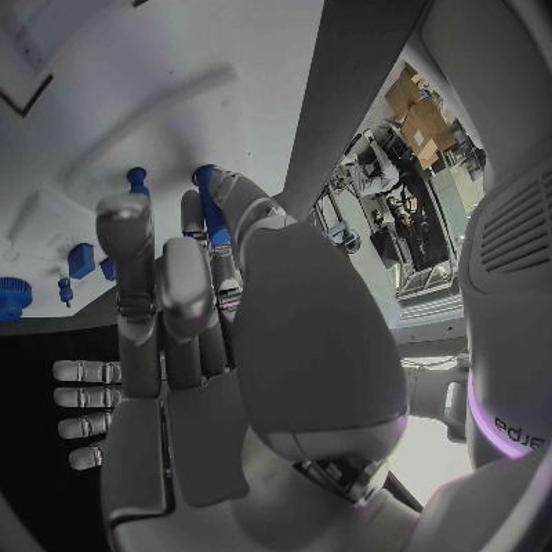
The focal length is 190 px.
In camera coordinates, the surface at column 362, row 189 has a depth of 2.2 metres.
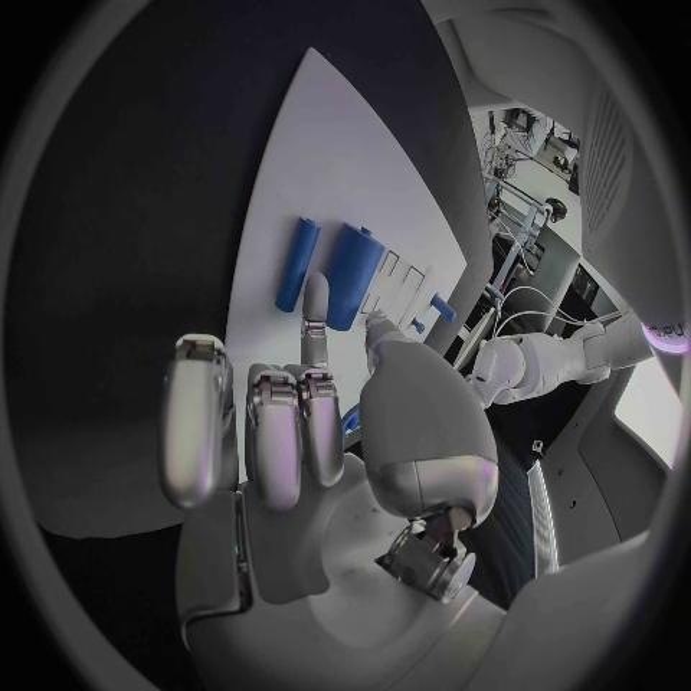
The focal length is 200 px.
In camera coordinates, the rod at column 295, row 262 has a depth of 0.1 metres.
